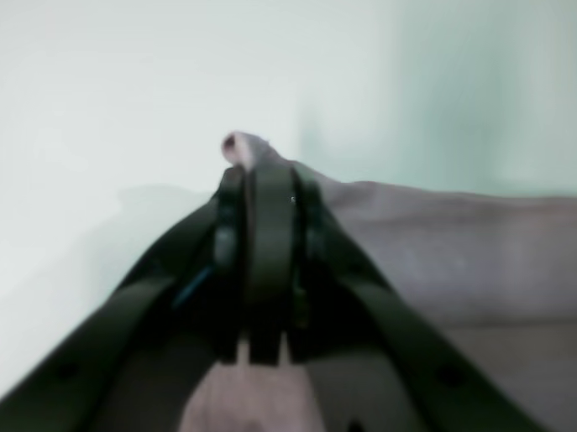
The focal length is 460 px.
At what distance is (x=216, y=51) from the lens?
18.9 centimetres

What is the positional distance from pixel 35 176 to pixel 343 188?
0.12 meters

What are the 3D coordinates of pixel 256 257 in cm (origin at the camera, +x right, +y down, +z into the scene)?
(-0.7, 0.9, 9.4)

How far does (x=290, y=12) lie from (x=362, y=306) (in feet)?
0.52

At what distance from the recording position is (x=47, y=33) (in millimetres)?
178

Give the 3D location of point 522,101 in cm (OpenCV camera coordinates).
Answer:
(10.5, -5.2, 21.0)

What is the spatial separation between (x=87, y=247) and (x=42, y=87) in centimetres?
6.6

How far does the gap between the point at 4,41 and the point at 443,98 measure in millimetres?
183

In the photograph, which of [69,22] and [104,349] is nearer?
[104,349]

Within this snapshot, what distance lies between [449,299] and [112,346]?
5.96 inches

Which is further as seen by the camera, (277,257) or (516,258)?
(516,258)

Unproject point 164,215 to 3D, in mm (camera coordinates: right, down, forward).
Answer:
(-50, 0, 180)

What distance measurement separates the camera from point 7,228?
0.556 ft

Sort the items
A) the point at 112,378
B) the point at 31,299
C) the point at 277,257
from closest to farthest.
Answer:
the point at 112,378 < the point at 277,257 < the point at 31,299

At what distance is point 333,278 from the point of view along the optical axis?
85 mm

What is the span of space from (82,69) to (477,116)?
16.8 centimetres

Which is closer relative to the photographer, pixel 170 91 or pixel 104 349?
pixel 104 349

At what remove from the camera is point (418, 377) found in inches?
2.44

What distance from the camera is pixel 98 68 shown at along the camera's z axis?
0.592ft

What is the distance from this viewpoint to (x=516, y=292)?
0.19 metres

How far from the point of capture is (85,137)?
0.18 m

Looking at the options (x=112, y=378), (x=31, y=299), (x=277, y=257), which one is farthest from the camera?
(x=31, y=299)

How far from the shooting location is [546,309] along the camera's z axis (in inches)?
7.54
